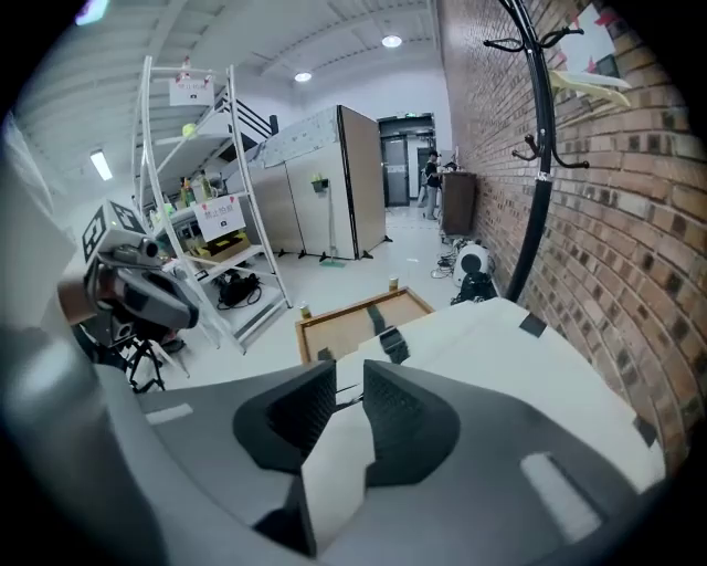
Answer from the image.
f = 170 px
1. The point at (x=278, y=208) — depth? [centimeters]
About 231.3 centimeters
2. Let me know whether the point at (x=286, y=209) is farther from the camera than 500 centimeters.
No
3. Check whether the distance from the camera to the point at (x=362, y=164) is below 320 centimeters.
Yes
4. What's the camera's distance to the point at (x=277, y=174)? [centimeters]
About 198.3 centimeters
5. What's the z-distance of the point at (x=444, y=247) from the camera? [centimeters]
About 227.9 centimeters
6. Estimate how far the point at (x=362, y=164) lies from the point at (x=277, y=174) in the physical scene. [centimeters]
About 118.3 centimeters
